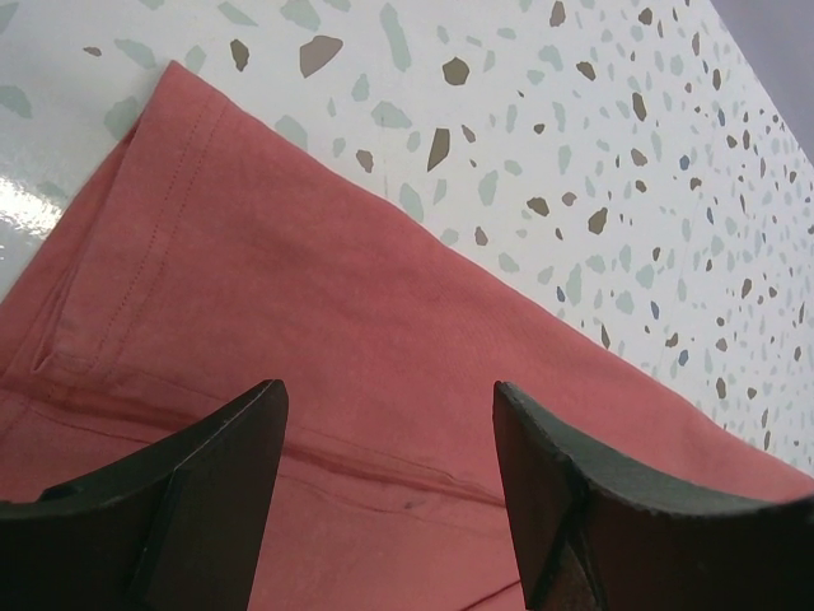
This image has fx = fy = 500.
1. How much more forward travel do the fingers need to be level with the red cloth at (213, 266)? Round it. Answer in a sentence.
Ignoring sideways offset, the red cloth is ahead of the fingertips along the approach axis by 6 cm.
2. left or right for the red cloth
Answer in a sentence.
To bring the tool in line with the red cloth, nudge it left.
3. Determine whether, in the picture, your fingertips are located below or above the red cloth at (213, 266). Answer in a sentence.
In the picture, the fingertips are below the red cloth at (213, 266).
